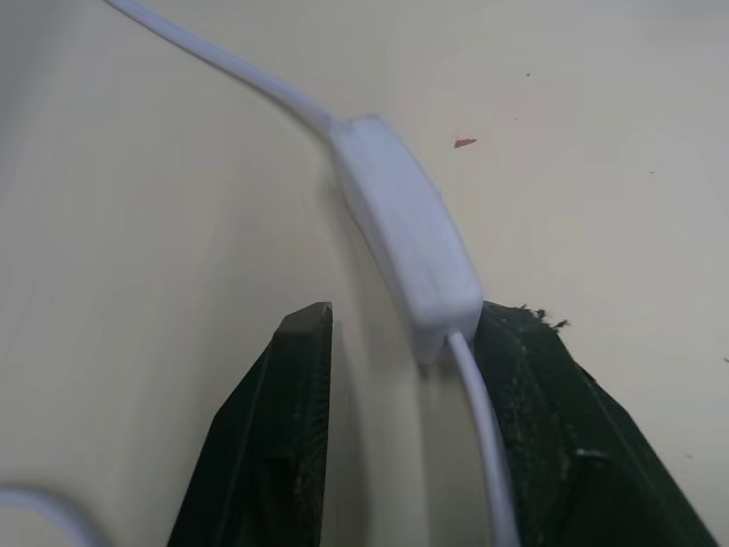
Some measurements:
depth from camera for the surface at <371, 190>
About 0.100 meters.
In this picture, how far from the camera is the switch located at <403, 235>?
About 0.092 meters.
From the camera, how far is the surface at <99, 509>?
About 0.091 meters.
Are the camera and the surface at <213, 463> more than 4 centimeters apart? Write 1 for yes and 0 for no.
1
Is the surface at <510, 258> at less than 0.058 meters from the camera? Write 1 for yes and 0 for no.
0
